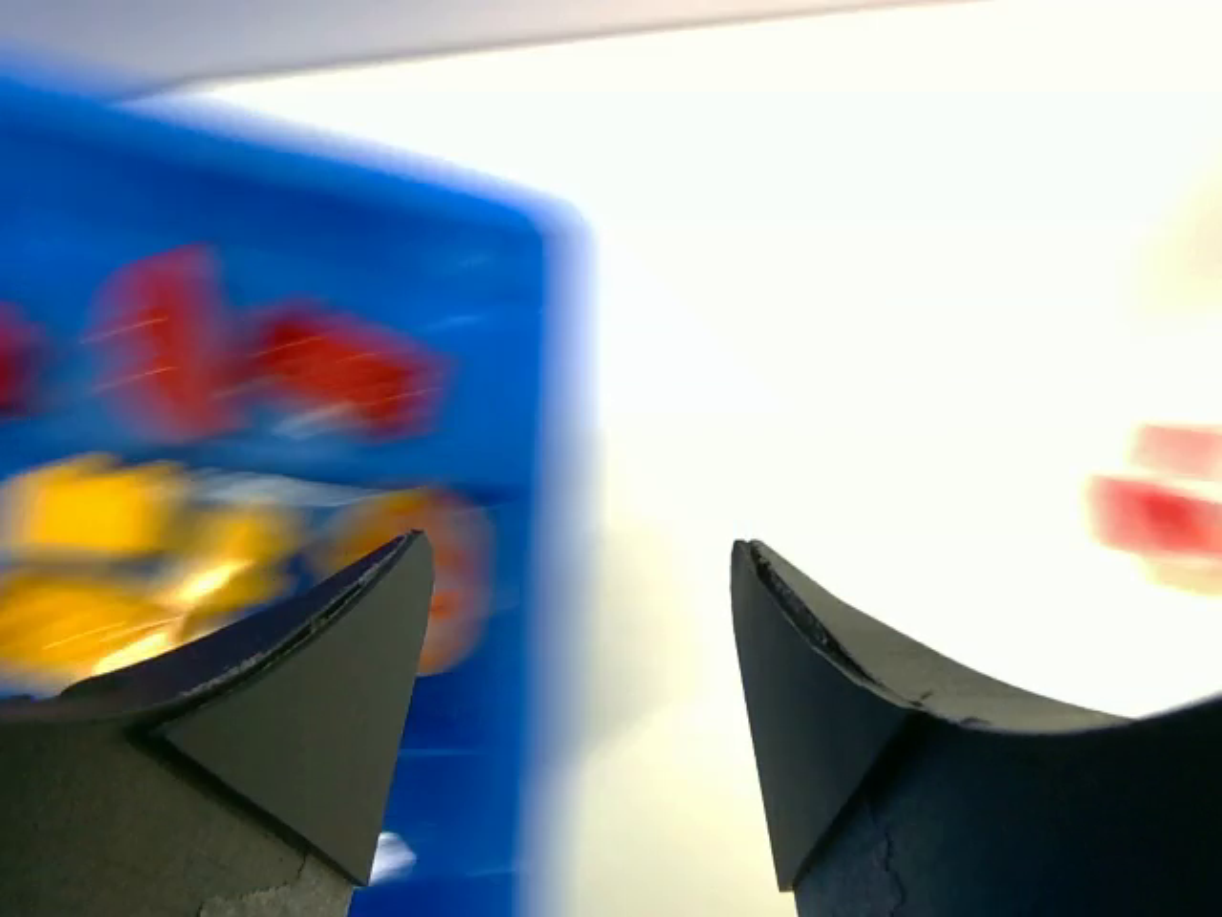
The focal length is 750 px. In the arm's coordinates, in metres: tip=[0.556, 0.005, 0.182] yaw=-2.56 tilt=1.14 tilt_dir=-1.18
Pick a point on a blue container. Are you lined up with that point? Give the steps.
Blue container: pixel (371, 243)
Spot straight below the gripper: (439, 589)
Gap right in the image ≈ -0.040 m
Gap up in the image ≈ 0.120 m
Image right, in the arm's axes = (cos(yaw), sin(yaw)) = (cos(-2.56), sin(-2.56)) = (-0.836, -0.549)
Image up, in the arm's axes = (-sin(yaw), cos(yaw)) = (0.549, -0.836)
Move = gap right × image right + gap up × image up = -0.040 × (-0.836, -0.549) + 0.120 × (0.549, -0.836) = (0.099, -0.078) m
New position = tip + move = (0.556, 0.005) + (0.099, -0.078) = (0.655, -0.073) m
Length of the move = √(0.099² + (-0.078)²) = 0.126 m
Lined up (within 0.02 m)? 0.126 ≥ 0.02, so no
